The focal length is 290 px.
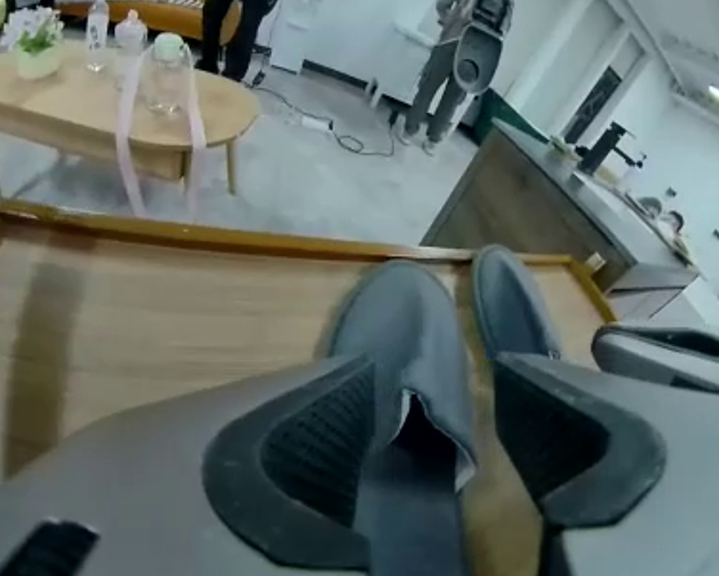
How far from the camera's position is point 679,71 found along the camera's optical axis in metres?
1.726

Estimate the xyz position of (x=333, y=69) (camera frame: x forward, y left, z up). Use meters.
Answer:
(2.371, 0.359, 2.098)

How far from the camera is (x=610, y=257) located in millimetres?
335

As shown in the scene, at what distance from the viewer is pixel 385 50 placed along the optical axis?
222.6cm

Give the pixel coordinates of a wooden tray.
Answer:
[100, 328]

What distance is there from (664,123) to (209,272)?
5.961 m

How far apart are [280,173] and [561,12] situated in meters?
3.601

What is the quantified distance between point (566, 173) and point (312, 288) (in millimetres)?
598

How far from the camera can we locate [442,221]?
0.766m

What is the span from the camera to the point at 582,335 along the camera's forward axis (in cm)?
29.4

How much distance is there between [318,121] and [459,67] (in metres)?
1.026

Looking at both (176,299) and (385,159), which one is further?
(385,159)

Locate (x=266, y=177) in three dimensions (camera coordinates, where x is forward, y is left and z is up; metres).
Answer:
(1.285, 0.446, 0.492)

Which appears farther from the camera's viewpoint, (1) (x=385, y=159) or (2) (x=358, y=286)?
(1) (x=385, y=159)

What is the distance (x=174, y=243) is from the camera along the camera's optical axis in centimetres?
19.2

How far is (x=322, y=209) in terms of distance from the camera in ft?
4.247

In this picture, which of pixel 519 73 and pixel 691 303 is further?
pixel 519 73

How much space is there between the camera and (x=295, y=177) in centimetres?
135.5
